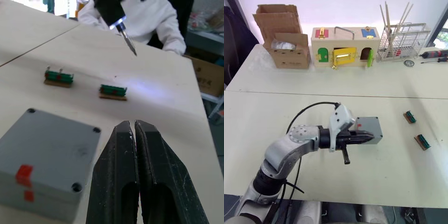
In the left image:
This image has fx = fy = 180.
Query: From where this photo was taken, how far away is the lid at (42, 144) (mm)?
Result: 153 millimeters.
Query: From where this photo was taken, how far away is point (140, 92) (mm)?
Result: 368 millimeters.
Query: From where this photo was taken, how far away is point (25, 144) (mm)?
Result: 149 millimeters.
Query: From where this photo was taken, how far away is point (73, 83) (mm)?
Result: 332 millimeters.
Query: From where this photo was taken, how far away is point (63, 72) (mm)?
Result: 319 millimeters.
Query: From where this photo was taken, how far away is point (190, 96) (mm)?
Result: 412 millimeters.
